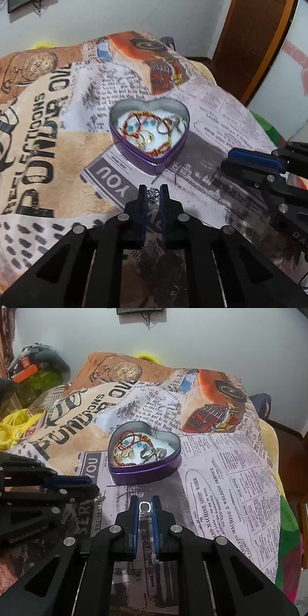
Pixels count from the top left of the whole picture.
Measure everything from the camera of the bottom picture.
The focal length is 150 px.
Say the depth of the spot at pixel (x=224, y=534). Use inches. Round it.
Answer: 5 in
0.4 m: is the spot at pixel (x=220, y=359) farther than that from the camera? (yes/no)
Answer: yes
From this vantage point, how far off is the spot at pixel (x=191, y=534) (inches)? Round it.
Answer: 3 in
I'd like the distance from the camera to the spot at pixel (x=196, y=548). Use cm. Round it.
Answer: 6 cm
